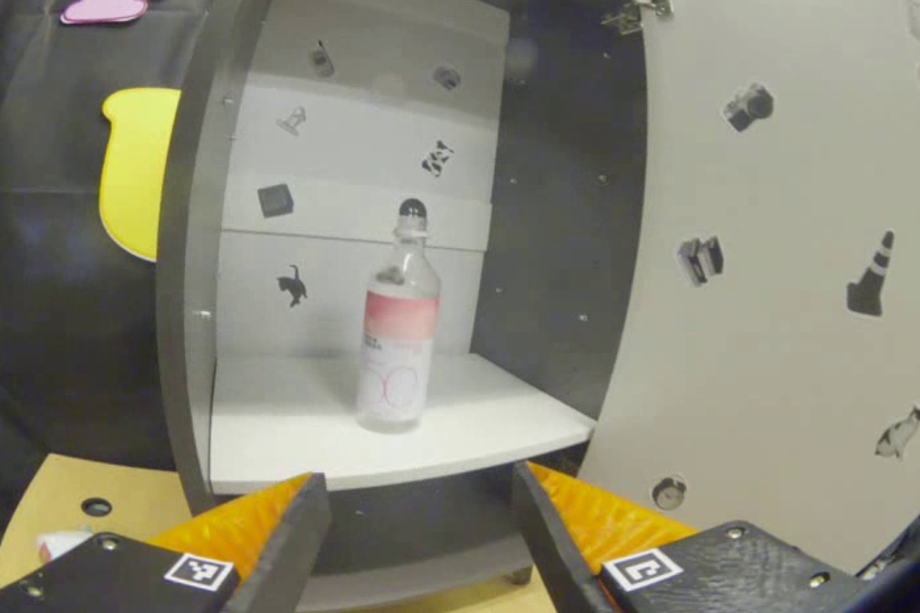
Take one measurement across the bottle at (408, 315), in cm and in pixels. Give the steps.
Actual size ≈ 2.5 cm
Endpoints: (364, 312), (436, 318)
Apparent size = √((436 − 364)² + (318 − 312)²) = 72 px
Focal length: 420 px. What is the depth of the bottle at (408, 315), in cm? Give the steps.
Depth = focal length × actual size ÷ apparent size = 420 × 2.5 ÷ 72 = 14.6 cm
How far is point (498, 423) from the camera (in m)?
0.169
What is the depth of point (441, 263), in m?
0.252
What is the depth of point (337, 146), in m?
0.214
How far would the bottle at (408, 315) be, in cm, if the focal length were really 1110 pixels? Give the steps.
Depth = focal length × actual size ÷ apparent size = 1110 × 2.5 ÷ 72 = 38.5 cm
